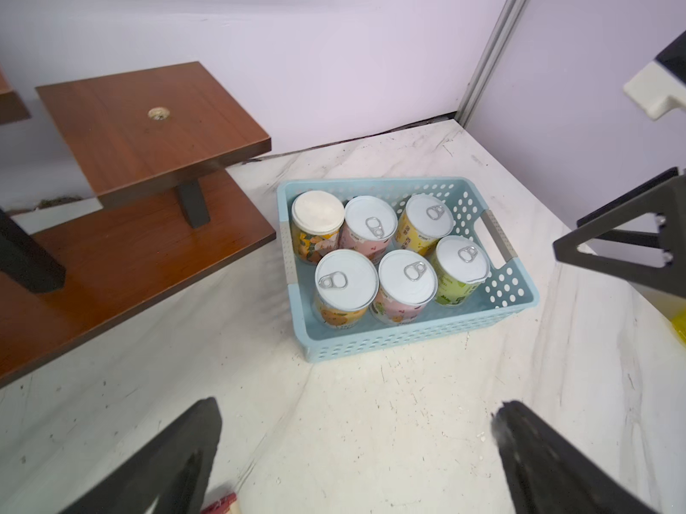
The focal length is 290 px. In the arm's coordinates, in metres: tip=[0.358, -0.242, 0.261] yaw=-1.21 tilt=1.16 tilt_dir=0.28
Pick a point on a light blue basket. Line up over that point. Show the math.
Light blue basket: pixel (504, 295)
Where the gripper would land: (312, 474)
Offset right in the image ~ 0.237 m
Offset up in the image ~ 0.187 m
Image right, in the arm's axes = (cos(yaw), sin(yaw)) = (cos(-1.21), sin(-1.21)) = (0.353, -0.936)
Image up, in the arm's axes = (-sin(yaw), cos(yaw)) = (0.936, 0.353)
Move = offset right * image right + offset up * image up = 0.237 * (0.353, -0.936) + 0.187 * (0.936, 0.353) = (0.259, -0.156) m
Goal = tip + move = (0.358, -0.242) + (0.259, -0.156) = (0.617, -0.398) m
Distance to move = sqrt(0.259**2 + (-0.156)**2) = 0.302 m
Already lined up (within 0.02 m)? 0.302 >= 0.02, so no
